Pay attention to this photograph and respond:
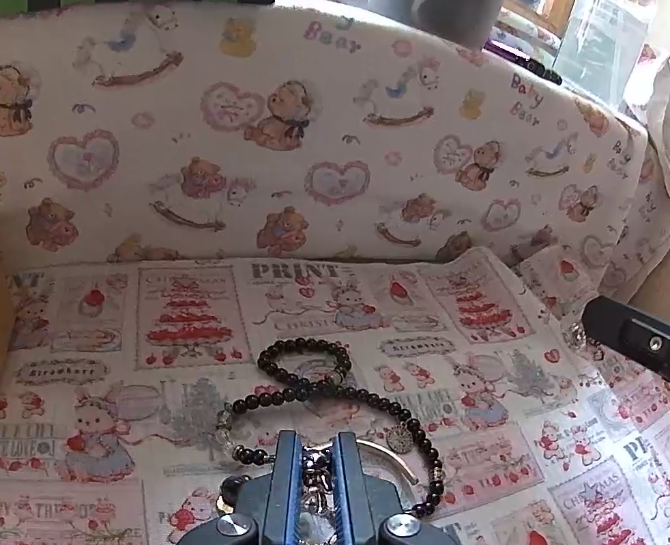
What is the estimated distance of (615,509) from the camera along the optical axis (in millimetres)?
153

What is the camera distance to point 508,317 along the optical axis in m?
0.25

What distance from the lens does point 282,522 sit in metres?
0.07

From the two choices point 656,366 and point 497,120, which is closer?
point 656,366

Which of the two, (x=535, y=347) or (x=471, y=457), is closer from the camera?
(x=471, y=457)

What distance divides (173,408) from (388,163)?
16.8 centimetres

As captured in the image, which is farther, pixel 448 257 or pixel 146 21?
pixel 448 257

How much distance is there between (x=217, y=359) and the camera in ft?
0.59

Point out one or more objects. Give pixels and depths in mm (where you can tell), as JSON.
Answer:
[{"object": "black bead strand", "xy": [314, 381]}, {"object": "printed cloth", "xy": [485, 303], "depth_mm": 263}, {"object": "silver bangle", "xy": [398, 459]}, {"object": "padded bear-print wall", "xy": [245, 152], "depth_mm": 199}]

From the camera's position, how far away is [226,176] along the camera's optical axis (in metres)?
0.20

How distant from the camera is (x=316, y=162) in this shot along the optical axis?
0.22 m

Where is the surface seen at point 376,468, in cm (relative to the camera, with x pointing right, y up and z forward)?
(1.7, -7.6, 15.1)

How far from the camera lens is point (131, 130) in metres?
0.17

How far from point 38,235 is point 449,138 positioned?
0.770ft

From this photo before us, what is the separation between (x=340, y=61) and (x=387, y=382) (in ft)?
0.50

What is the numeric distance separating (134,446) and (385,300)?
160 mm

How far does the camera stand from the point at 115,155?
0.576 ft

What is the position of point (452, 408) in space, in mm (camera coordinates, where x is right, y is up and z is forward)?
(56, -63, 186)
